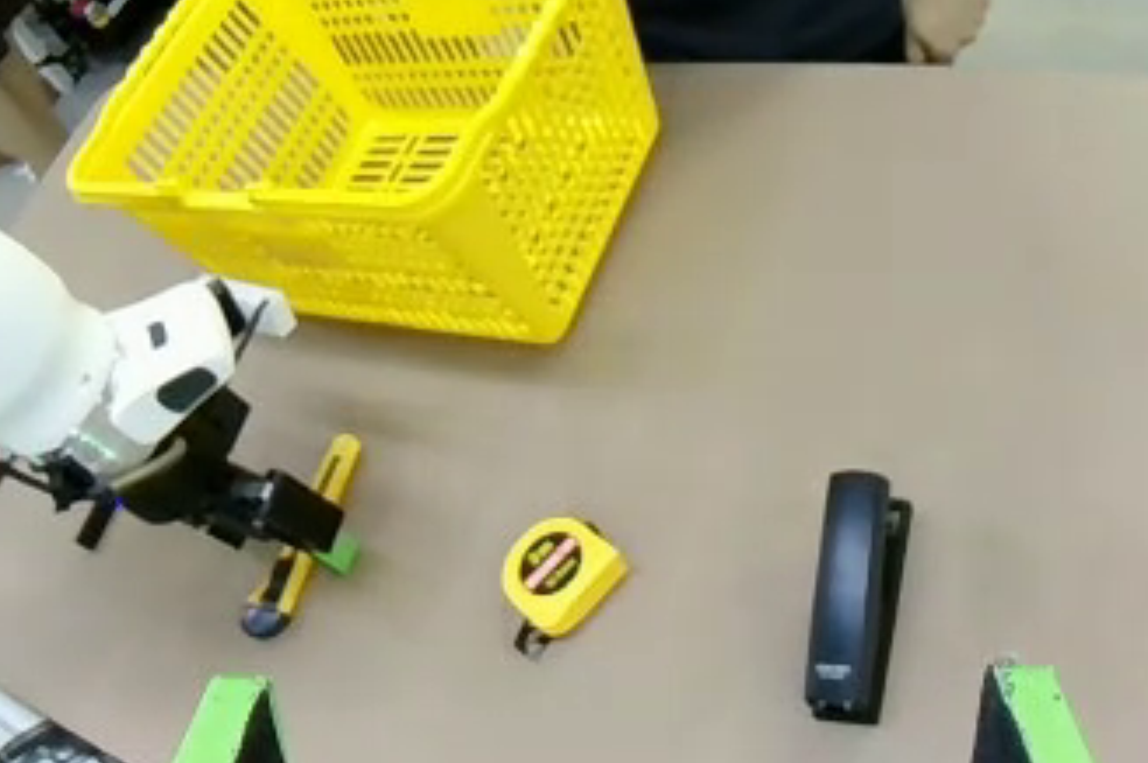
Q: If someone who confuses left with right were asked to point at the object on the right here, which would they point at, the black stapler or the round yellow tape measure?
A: The round yellow tape measure.
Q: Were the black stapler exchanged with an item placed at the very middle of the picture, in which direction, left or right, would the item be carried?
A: Right.
